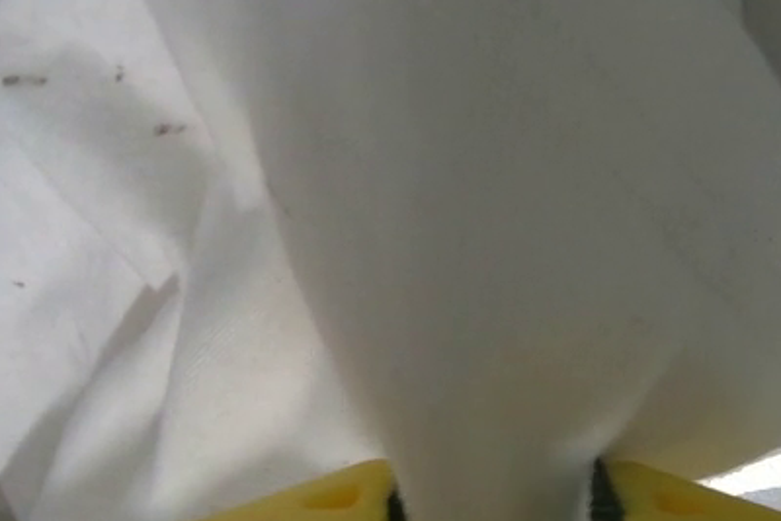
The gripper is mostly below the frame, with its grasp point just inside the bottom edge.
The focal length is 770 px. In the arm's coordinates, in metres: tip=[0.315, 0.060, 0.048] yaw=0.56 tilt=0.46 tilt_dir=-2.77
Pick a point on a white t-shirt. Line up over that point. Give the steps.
White t-shirt: pixel (520, 145)
Going straight down, the gripper lands at: (512, 489)
Error right in the picture ≈ -0.014 m
Error up in the picture ≈ 0.035 m
Picture right, in the arm's axes = (cos(yaw), sin(yaw)) = (cos(0.56), sin(0.56)) = (0.847, 0.531)
Picture up, in the arm's axes = (-sin(yaw), cos(yaw)) = (-0.531, 0.847)
Move = error right * picture right + error up * picture up = -0.014 * (0.847, 0.531) + 0.035 * (-0.531, 0.847) = (-0.030, 0.022) m
New position = tip + move = (0.315, 0.060) + (-0.030, 0.022) = (0.285, 0.082) m
Distance to move = sqrt((-0.030)^2 + 0.022^2) = 0.037 m
Already lined up (within 0.02 m)? 0.037 >= 0.02, so no
